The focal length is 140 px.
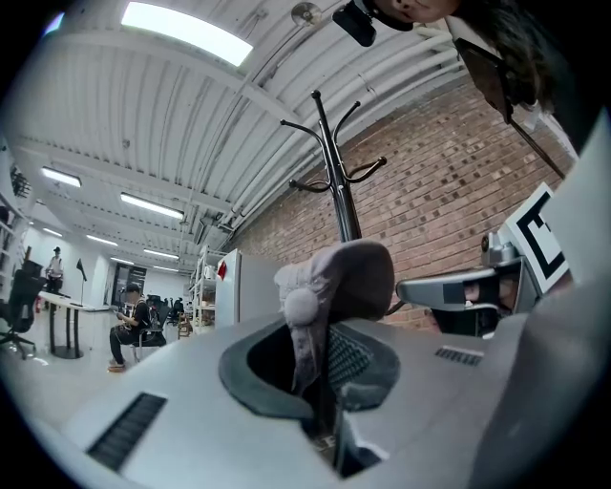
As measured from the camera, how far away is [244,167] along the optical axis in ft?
6.29

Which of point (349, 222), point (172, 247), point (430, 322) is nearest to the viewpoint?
point (349, 222)

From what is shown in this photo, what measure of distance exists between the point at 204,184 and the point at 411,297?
2.85 m

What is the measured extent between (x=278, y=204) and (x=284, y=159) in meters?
0.67

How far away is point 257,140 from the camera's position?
5.154ft

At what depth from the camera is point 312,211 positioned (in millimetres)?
1483

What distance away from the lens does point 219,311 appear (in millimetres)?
1149

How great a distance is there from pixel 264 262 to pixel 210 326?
2616 millimetres

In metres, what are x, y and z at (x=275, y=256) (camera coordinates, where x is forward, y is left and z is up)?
(1.778, 0.381, -0.171)

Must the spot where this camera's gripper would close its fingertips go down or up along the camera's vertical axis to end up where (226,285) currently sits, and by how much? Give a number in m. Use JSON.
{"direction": "down", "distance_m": 0.306}

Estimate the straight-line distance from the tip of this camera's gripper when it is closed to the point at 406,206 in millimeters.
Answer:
1027

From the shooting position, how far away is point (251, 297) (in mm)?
1071

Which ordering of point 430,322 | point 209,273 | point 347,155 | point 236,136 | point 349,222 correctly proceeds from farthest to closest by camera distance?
point 209,273
point 236,136
point 347,155
point 430,322
point 349,222

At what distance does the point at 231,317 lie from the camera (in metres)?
0.94

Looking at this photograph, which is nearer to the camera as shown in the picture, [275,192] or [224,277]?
[224,277]

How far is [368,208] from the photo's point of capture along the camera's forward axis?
104.3cm

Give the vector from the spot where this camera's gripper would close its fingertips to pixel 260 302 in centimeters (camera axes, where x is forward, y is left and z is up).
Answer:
(99.7, 38.3, -43.6)

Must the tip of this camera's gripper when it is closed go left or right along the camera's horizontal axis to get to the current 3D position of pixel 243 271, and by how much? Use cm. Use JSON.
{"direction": "left", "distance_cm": 50.9}

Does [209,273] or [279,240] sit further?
[209,273]

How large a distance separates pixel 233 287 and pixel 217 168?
73.18 inches

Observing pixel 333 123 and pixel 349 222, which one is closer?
pixel 349 222

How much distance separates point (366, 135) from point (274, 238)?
160.9 centimetres

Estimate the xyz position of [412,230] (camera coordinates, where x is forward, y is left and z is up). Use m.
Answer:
(0.783, -0.673, 0.077)

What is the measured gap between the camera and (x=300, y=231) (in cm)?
155.0

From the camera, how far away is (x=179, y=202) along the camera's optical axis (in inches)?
84.61

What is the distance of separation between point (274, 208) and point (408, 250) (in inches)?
71.22

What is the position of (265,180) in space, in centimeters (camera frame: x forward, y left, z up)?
(187.0, 55.3, 86.0)
